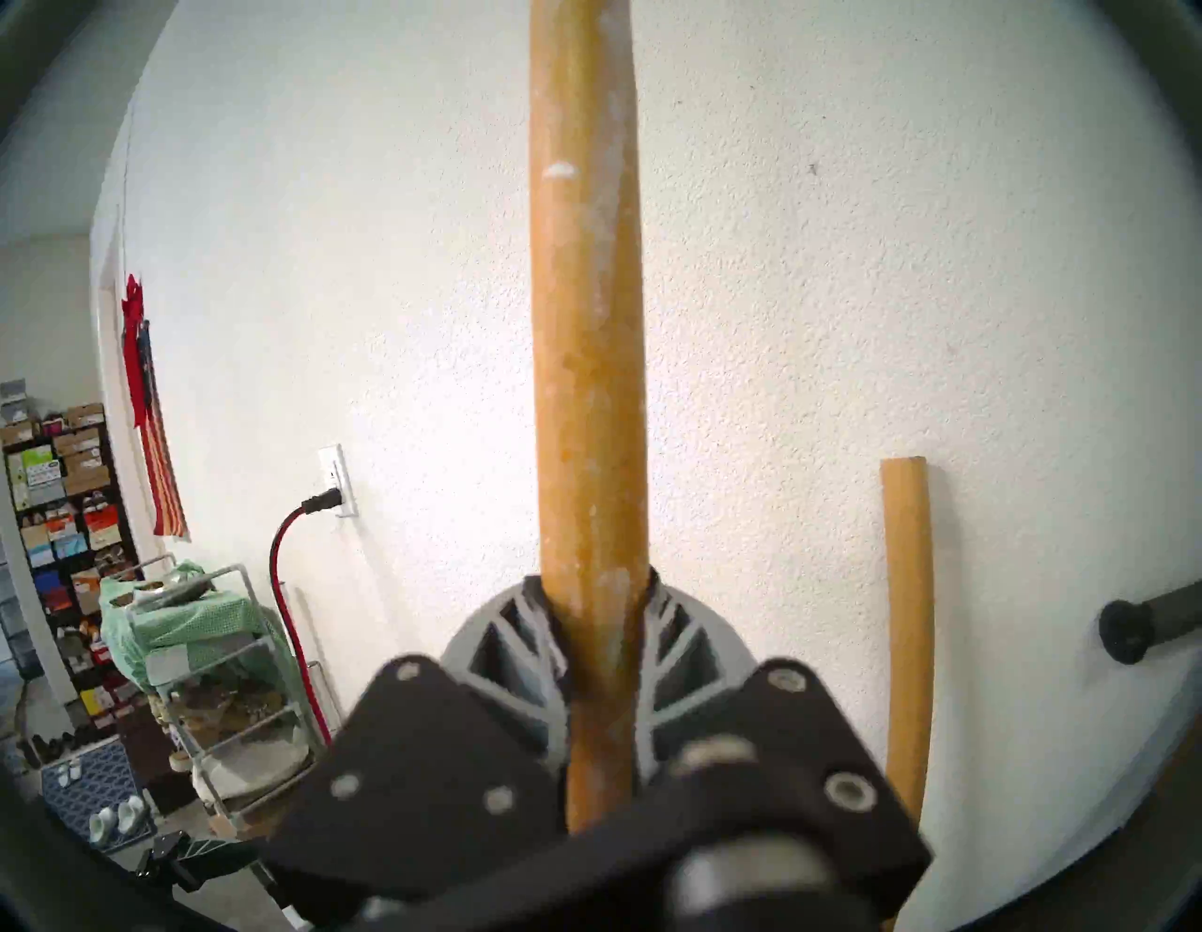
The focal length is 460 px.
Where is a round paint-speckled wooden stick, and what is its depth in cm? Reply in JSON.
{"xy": [589, 326], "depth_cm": 8.8}
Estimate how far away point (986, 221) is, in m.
0.249
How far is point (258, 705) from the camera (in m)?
0.931
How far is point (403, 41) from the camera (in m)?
0.462
